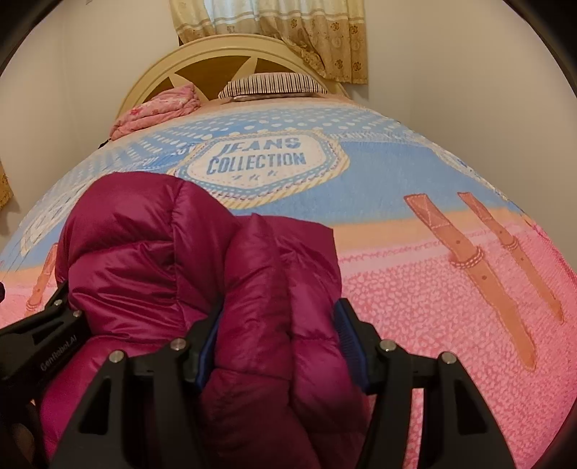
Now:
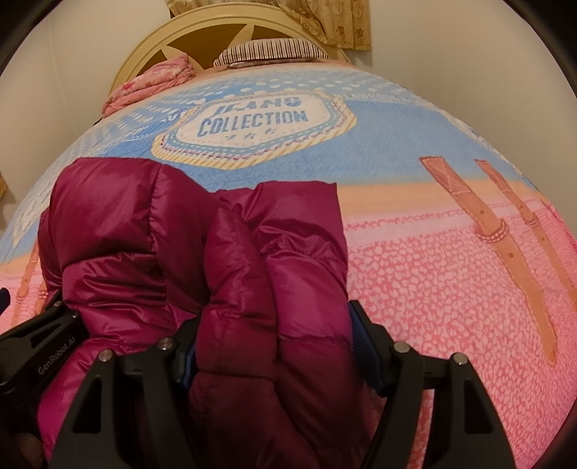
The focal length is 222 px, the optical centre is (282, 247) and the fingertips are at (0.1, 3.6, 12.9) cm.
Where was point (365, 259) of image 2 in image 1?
[349, 286]
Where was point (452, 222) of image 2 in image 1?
[428, 253]
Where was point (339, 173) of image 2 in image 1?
[332, 214]
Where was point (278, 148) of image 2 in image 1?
[279, 190]
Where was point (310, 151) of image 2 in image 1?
[307, 194]
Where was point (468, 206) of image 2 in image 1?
[445, 238]
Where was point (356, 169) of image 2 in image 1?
[347, 210]
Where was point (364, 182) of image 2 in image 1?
[353, 223]
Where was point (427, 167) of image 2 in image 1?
[410, 205]
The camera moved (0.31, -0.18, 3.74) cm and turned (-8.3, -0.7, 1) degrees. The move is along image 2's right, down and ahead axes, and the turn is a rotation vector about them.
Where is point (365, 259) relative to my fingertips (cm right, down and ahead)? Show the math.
Match in image 1: (349, 286)
Lens distortion: small
Corrected for the turn = (349, 286) rotated by (8.3, 0.7, -1) degrees = (351, 252)
Shift in x = 351 − 365 = -14 px
Pixels from centre = 351 − 282 = 69 px
Depth = (focal length × move right − pixels from centre × move ahead) / shift = (222 × 0.31 − 69 × 3.74) / (-14) = (68.82 − 258.06) / (-14) = -189.24 / (-14) = 13.5 cm
Right of the camera ≈ 5.3 cm
Down from the camera ≈ 0.8 cm
Offset = (right, down, depth) − fingertips = (5.3, 0.8, 13.5) − (0.1, 3.6, 12.9) = (5.2, -2.8, 0.6) cm
Would the fingertips close on that exact spot? no
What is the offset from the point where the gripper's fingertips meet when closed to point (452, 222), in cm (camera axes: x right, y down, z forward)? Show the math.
Match in image 1: (428, 253)
Lens distortion: too large to triangulate
Depth by eye ≈ 15.4 cm
Right of the camera ≈ 15.1 cm
Down from the camera ≈ -2.2 cm
Offset = (right, down, depth) − fingertips = (15.1, -2.2, 15.4) − (0.1, 3.6, 12.9) = (15.0, -5.8, 2.5) cm
Would the fingertips close on that exact spot? no
